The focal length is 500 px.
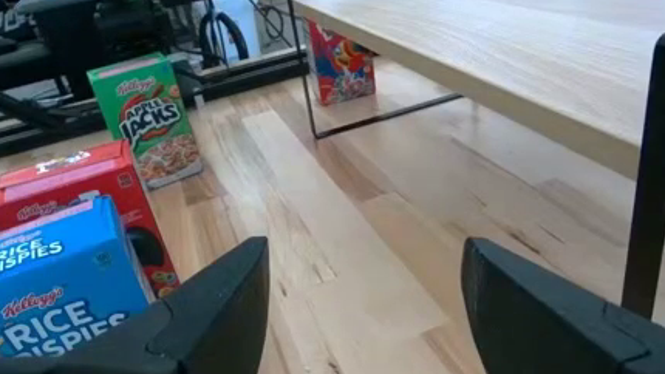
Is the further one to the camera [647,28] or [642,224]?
[647,28]

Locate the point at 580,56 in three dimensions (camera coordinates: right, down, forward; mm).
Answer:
(111, -59, 222)

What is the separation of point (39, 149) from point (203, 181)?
1.304ft

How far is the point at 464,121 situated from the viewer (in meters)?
0.52

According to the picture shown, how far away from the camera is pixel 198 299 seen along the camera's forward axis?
7.4 centimetres

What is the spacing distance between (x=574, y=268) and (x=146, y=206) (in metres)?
0.27

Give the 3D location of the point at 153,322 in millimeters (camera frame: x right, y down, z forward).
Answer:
(-24, 18, 67)

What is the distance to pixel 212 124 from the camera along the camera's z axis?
0.60m

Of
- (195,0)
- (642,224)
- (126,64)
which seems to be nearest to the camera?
(642,224)

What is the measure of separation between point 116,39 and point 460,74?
0.58 meters

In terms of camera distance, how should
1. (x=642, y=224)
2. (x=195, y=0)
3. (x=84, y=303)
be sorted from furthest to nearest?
(x=195, y=0) > (x=84, y=303) > (x=642, y=224)

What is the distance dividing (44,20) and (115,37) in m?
0.53

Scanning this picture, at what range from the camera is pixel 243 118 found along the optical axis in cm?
60.3

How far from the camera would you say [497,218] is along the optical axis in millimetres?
372

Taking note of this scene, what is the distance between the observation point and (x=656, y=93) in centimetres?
13.7

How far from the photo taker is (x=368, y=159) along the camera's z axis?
0.47 m

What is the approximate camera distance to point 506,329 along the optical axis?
85mm

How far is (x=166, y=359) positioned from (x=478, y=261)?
0.200 feet

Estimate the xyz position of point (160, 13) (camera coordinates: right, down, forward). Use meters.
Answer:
(-0.234, -0.237, 0.664)

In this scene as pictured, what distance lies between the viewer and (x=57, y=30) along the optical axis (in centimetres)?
105.9

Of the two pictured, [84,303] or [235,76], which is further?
[235,76]

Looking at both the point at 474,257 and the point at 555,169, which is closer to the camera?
the point at 474,257

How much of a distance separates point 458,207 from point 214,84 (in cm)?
49.9
